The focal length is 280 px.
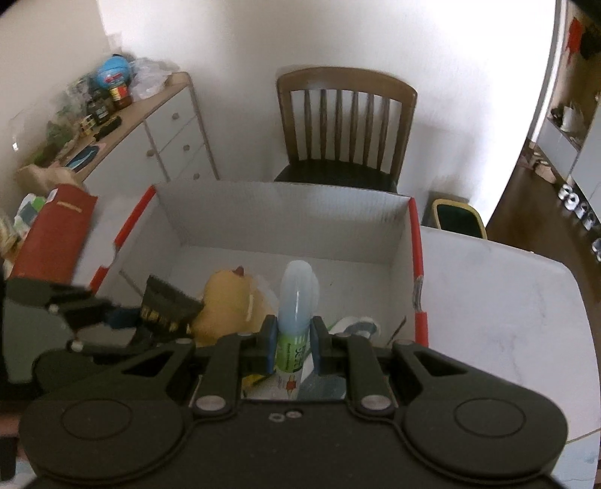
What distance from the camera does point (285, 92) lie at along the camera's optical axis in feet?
2.655

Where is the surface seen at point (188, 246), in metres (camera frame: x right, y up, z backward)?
(-0.144, 0.015, -0.359)

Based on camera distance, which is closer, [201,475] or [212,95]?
[201,475]

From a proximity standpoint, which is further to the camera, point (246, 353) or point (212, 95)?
point (212, 95)

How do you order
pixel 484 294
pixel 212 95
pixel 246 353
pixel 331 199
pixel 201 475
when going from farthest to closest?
1. pixel 212 95
2. pixel 484 294
3. pixel 331 199
4. pixel 246 353
5. pixel 201 475

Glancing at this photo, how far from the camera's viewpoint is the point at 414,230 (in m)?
0.216

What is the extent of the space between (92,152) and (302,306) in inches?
29.17

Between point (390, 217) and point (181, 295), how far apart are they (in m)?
0.202

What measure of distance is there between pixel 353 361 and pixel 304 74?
91.8 cm

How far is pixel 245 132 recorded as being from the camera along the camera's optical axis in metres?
1.018

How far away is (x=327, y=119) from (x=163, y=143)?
0.568 m

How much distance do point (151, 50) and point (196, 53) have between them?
0.200m

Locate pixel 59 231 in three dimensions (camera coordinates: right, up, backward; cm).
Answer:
(-40.8, 4.5, -35.3)

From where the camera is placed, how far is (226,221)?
1.009ft

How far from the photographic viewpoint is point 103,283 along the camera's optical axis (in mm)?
217

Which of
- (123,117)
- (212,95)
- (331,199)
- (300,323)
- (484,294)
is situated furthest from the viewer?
(212,95)

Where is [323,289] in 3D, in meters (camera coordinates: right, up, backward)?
(0.031, -0.036, -0.308)

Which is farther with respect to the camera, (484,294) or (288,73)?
(288,73)

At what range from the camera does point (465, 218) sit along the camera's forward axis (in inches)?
39.29

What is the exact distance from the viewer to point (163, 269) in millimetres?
321

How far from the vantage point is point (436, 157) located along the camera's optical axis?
93.1 cm

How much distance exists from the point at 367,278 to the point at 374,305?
1.35 inches

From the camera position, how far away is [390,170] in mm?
931
